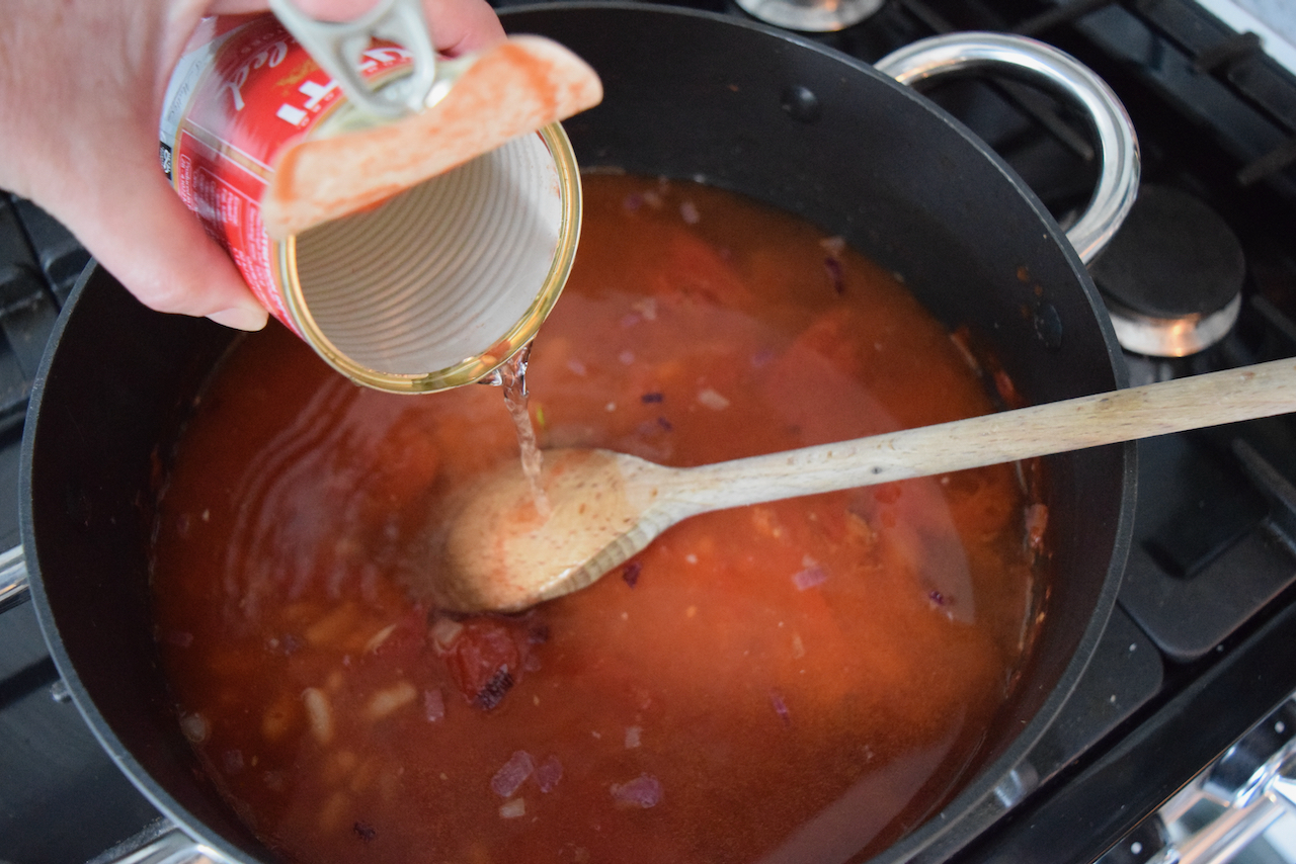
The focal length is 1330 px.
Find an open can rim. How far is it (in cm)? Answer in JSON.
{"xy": [507, 338], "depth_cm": 35.6}
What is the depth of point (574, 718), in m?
0.42
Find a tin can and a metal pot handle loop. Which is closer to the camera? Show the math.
Tin can: at (389, 253), depth ~ 36.4 cm
Metal pot handle loop: at (1059, 79), depth ~ 40.2 cm
Depths: 36.4 < 40.2
Closer: tin can
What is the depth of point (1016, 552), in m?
0.46
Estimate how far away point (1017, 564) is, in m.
0.45
